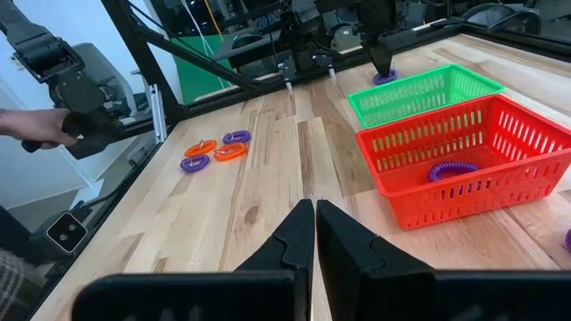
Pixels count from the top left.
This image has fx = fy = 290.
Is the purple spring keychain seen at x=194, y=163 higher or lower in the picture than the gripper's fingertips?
higher
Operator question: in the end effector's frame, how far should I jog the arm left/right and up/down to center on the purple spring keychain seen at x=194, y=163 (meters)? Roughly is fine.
0.18 m left and 0.13 m down
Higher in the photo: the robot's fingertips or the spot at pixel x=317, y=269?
the robot's fingertips
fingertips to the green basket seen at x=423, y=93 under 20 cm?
no
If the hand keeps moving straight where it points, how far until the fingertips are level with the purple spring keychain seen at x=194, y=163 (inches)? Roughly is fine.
15 in
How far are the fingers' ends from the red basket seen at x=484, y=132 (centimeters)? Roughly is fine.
30 cm
